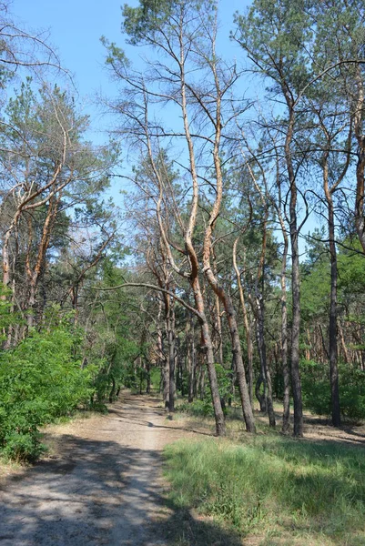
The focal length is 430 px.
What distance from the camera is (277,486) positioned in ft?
21.1

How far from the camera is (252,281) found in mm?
27359

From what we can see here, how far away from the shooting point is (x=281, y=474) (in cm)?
705

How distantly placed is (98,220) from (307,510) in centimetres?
1825

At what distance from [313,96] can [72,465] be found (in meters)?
10.1

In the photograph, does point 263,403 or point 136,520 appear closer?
point 136,520

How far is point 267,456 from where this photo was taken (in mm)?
8992

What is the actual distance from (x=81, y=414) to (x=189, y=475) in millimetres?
12918

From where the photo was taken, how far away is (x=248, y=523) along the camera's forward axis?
519 cm

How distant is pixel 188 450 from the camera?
9.85m

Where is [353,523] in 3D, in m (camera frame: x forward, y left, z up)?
(4.96, -1.95, -2.86)

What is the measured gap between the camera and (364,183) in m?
13.0

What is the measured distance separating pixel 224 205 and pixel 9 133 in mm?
10691

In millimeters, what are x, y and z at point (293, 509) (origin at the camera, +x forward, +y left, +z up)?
(5609, -1432, -3047)

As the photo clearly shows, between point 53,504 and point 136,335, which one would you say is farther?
point 136,335

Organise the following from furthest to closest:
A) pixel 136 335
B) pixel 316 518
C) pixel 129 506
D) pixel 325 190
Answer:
pixel 136 335 → pixel 325 190 → pixel 129 506 → pixel 316 518

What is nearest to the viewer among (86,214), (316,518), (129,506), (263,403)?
(316,518)

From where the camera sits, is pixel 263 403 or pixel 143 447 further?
pixel 263 403

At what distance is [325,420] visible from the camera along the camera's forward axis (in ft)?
76.3

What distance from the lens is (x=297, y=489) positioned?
20.5 feet

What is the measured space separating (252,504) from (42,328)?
10.4m

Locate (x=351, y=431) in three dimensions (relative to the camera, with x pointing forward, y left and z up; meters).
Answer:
(19.05, -7.42, -6.96)

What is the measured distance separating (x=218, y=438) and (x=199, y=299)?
4.42m
